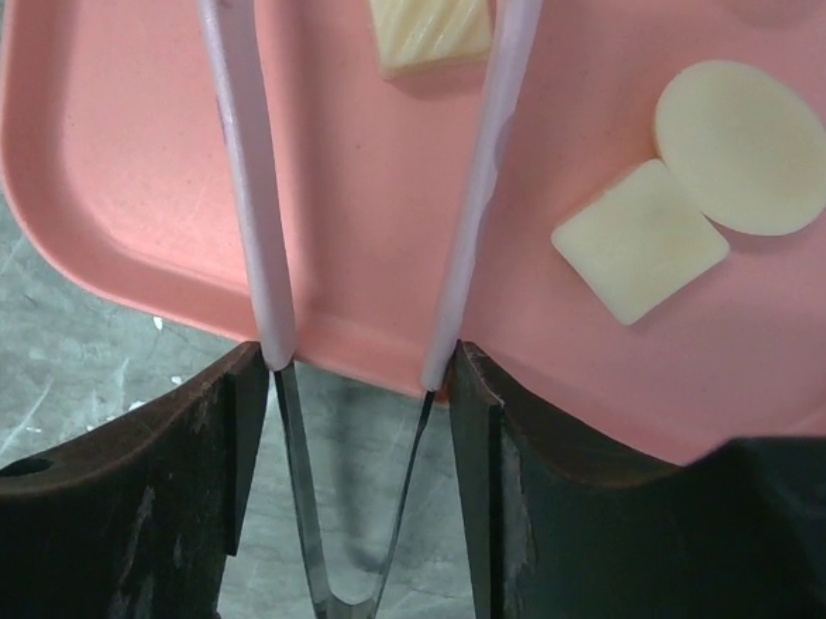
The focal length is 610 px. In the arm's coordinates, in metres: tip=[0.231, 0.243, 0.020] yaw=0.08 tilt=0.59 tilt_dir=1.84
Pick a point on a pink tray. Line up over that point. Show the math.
Pink tray: pixel (798, 344)
Where the gripper would land: (361, 343)
Offset right in the image ≈ 0.107 m
Offset up in the image ≈ 0.002 m
Image right, in the arm's axes = (cos(yaw), sin(yaw)) = (cos(0.08), sin(0.08)) = (0.997, 0.080)
Image up, in the arm's axes = (-sin(yaw), cos(yaw)) = (-0.080, 0.997)
Move = offset right × image right + offset up × image up = 0.107 × (0.997, 0.080) + 0.002 × (-0.080, 0.997) = (0.107, 0.011) m
Target = tip + move = (0.231, 0.243) + (0.107, 0.011) = (0.338, 0.254) m
Distance to move = √(0.107² + 0.011²) = 0.108 m
Lined up to begin with (within 0.02 m)? 0.108 ≥ 0.02, so no
